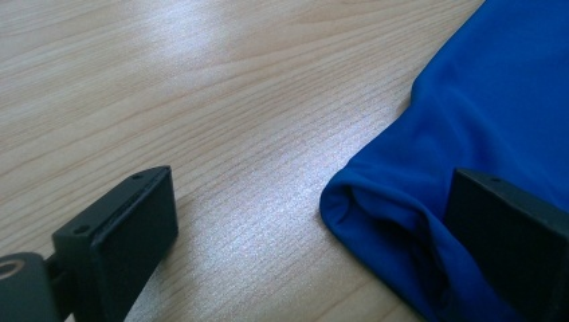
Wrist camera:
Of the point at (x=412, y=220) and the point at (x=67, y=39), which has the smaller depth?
The point at (x=412, y=220).

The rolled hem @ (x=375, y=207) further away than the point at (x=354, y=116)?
No.

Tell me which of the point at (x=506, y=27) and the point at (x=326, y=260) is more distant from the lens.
The point at (x=506, y=27).

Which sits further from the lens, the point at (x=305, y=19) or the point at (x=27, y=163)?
The point at (x=305, y=19).

